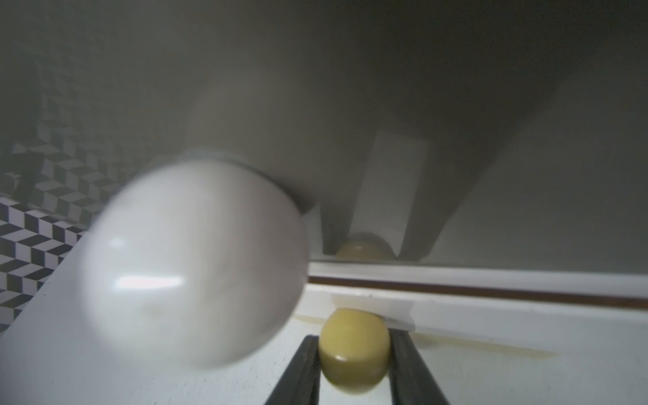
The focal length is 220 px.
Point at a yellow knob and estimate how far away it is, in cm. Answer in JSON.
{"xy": [354, 348], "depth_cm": 7.8}
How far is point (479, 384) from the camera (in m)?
0.150
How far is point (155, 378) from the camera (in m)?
0.233
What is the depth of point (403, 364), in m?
0.073
